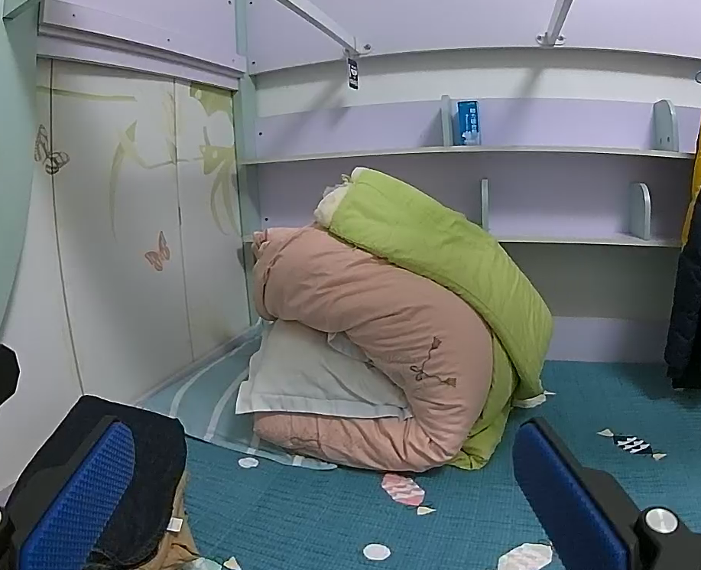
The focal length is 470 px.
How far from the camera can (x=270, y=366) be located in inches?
37.41

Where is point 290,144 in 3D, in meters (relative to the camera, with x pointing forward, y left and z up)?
(1.426, 0.186, 0.439)

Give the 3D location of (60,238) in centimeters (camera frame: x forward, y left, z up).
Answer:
(80.4, 57.2, 9.5)

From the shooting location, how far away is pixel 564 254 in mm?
1263

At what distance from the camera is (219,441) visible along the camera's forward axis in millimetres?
969

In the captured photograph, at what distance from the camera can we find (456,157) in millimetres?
1244

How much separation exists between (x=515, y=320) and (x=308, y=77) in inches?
37.85

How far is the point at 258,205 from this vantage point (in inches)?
58.50

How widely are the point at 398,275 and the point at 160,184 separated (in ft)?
2.086

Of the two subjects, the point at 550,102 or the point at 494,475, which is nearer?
the point at 494,475

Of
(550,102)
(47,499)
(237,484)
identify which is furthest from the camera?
(550,102)

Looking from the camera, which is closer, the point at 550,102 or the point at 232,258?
the point at 550,102

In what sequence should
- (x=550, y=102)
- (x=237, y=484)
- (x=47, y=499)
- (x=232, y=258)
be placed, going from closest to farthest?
(x=47, y=499), (x=237, y=484), (x=550, y=102), (x=232, y=258)

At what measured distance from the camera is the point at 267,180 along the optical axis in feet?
4.805

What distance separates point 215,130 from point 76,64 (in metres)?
0.533

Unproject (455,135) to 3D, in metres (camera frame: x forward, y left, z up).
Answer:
(1.206, -0.287, 0.402)

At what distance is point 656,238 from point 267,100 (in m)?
1.245

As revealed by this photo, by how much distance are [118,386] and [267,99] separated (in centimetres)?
98.7

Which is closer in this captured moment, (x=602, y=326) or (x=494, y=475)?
(x=494, y=475)

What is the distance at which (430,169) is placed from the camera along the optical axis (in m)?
1.272

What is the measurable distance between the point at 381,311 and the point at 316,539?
1.397ft

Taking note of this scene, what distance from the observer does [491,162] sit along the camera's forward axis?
122.1 cm

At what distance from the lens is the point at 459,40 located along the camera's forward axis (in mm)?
1185
